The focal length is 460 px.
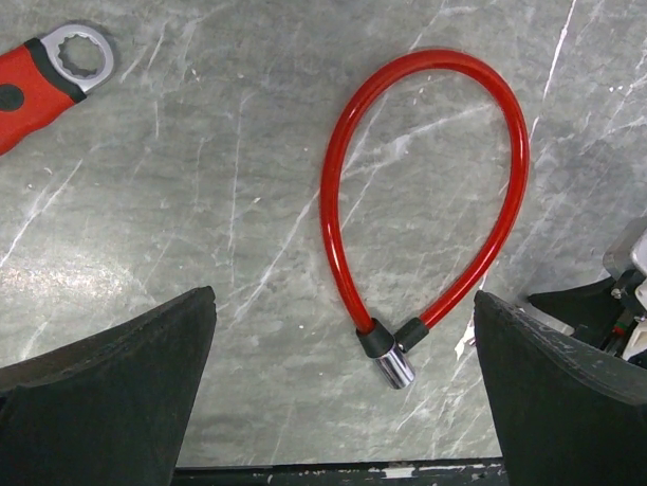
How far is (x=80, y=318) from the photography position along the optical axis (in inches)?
11.33

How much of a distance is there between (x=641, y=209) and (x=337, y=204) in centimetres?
31.4

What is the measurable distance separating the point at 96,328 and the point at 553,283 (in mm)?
370

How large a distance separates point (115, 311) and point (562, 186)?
0.359 m

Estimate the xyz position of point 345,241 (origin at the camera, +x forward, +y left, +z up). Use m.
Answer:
(0.329, -0.016, 0.001)

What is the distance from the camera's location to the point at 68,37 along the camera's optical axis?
24.3 cm

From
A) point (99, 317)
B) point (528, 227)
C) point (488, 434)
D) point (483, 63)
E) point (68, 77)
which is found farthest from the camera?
point (488, 434)

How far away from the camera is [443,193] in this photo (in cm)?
34.4

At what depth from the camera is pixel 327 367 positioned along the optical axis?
0.352 meters

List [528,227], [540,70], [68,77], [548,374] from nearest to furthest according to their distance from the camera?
[548,374] → [68,77] → [540,70] → [528,227]

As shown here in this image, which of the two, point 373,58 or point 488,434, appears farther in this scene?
point 488,434

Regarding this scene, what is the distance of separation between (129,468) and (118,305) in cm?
21.1

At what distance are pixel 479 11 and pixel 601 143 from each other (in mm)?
168

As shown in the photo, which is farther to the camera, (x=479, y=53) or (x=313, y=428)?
(x=313, y=428)

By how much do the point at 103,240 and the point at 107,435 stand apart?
0.212 meters

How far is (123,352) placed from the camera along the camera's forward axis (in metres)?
0.096

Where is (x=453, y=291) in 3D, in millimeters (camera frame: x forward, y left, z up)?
(362, -105, -39)

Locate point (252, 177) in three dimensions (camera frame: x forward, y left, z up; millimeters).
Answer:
(297, 45, 42)

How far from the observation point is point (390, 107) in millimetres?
313

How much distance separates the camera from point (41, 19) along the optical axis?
244 millimetres

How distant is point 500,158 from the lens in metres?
0.352

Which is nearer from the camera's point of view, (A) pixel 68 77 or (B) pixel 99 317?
(A) pixel 68 77

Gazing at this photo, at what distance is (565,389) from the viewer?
7.8 cm
